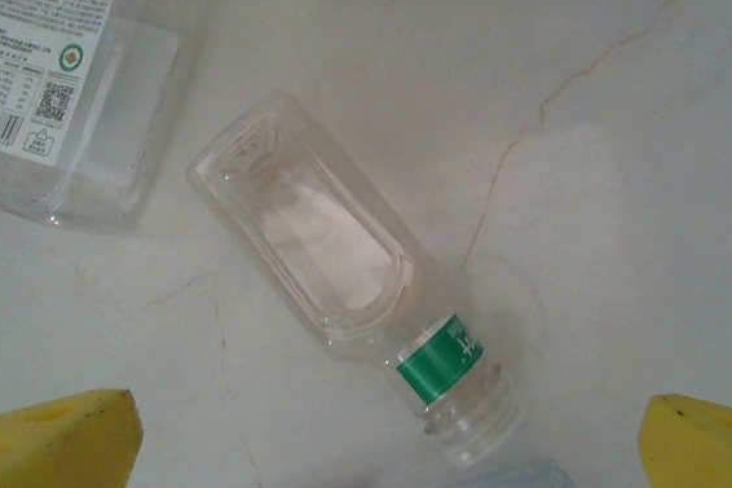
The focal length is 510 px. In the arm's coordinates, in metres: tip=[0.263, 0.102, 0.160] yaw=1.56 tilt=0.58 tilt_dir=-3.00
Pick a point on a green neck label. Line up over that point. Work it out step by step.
Green neck label: at (442, 360)
Going straight down, the gripper lands at: (414, 351)
Error right in the image ≈ 0.011 m
Error up in the image ≈ -0.003 m
Image right, in the arm's axes = (cos(yaw), sin(yaw)) = (cos(1.56), sin(1.56)) = (0.011, 1.000)
Image up, in the arm's axes = (-sin(yaw), cos(yaw)) = (-1.000, 0.011)
Move = error right · image right + error up · image up = 0.011 · (0.011, 1.000) + (-0.003) · (-1.000, 0.011) = (0.003, 0.011) m
New position = tip + move = (0.263, 0.102) + (0.003, 0.011) = (0.266, 0.113) m
Distance to move = √(0.003² + 0.011²) = 0.011 m
Lined up to begin with (within 0.02 m)? 0.011 < 0.02, so yes
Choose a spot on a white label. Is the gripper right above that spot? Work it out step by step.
White label: at (38, 30)
Going straight down, the gripper lands at: (414, 351)
Error right in the image ≈ -0.163 m
Error up in the image ≈ 0.135 m
Image right, in the arm's axes = (cos(yaw), sin(yaw)) = (cos(1.56), sin(1.56)) = (0.011, 1.000)
Image up, in the arm's axes = (-sin(yaw), cos(yaw)) = (-1.000, 0.011)
Move = error right · image right + error up · image up = -0.163 · (0.011, 1.000) + 0.135 · (-1.000, 0.011) = (-0.137, -0.162) m
New position = tip + move = (0.263, 0.102) + (-0.137, -0.162) = (0.126, -0.060) m
Distance to move = √((-0.137)² + (-0.162)²) = 0.212 m
Lined up (within 0.02 m)? 0.212 ≥ 0.02, so no
